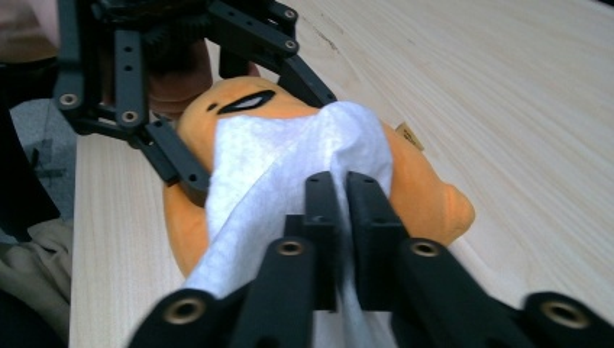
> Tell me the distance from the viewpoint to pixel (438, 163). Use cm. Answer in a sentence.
Seen from the camera, pixel (438, 163) lies at a depth of 23.4 centimetres.
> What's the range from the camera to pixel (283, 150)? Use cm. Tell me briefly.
The distance between the lens and pixel (283, 150) is 11.2 centimetres.
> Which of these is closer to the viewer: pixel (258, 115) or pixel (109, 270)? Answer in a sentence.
When pixel (258, 115) and pixel (109, 270) are compared by distance to the camera, the closer is pixel (258, 115).
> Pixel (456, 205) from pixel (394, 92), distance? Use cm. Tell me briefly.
Pixel (456, 205) and pixel (394, 92) sit about 18.9 centimetres from each other.
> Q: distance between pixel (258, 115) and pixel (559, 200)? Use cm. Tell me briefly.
The distance of pixel (258, 115) from pixel (559, 200) is about 21.0 centimetres.
